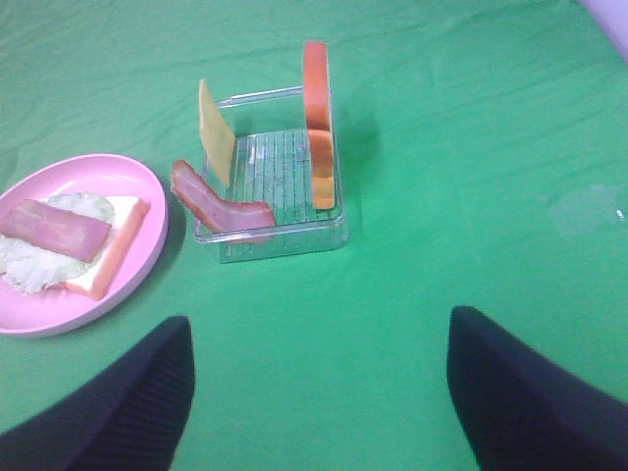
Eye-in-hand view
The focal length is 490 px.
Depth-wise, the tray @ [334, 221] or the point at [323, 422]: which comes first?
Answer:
the point at [323, 422]
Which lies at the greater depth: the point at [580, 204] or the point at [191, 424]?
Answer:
the point at [580, 204]
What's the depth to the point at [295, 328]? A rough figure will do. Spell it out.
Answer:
four hundred six millimetres
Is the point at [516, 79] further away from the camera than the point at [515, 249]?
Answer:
yes
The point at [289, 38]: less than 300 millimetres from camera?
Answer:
no
